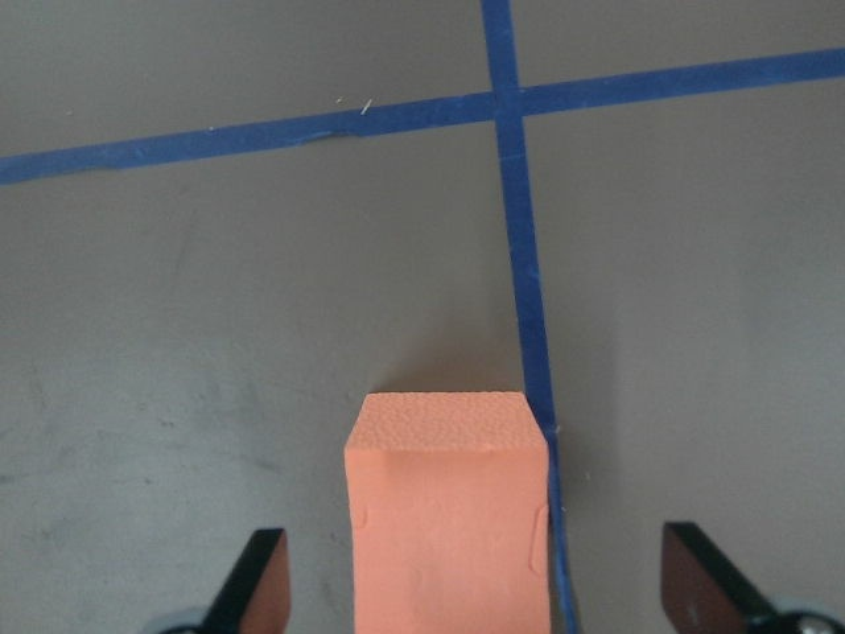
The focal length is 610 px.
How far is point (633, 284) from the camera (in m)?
0.219
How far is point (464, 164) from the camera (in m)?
0.216
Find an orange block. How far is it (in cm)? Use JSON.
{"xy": [446, 468], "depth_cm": 16.8}
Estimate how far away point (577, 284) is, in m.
0.220
